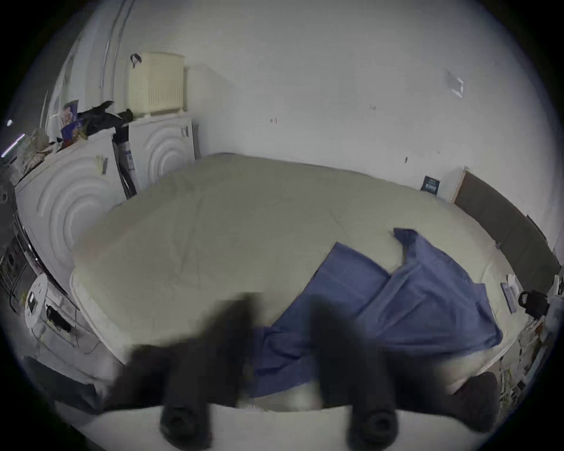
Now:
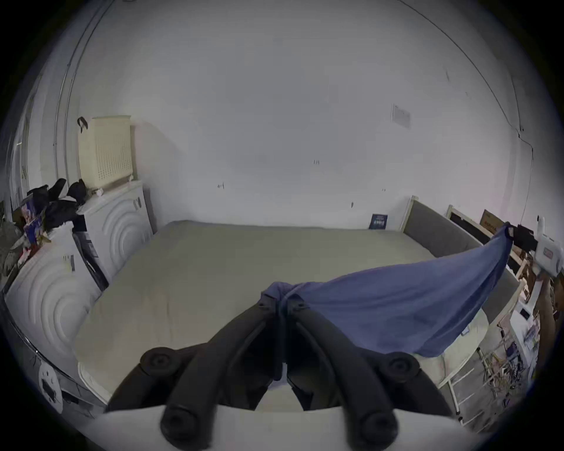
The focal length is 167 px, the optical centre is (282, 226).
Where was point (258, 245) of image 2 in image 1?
[309, 174]
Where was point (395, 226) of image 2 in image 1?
[446, 195]
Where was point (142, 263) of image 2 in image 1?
[179, 177]
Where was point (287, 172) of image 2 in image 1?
[342, 113]
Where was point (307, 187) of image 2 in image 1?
[362, 132]
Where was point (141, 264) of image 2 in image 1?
[179, 177]
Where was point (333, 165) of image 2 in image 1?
[389, 114]
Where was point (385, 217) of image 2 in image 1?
[437, 182]
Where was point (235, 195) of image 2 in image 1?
[287, 130]
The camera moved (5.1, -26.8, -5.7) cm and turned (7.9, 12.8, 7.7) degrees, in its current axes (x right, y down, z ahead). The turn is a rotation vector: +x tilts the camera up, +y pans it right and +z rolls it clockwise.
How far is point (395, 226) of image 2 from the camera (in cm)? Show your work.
Same point in image 1: (446, 195)
Lens distortion: too large to triangulate
Estimated depth ≈ 131.9 cm
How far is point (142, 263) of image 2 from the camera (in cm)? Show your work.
Same point in image 1: (179, 177)
Lens distortion: too large to triangulate
Estimated depth ≈ 64.7 cm
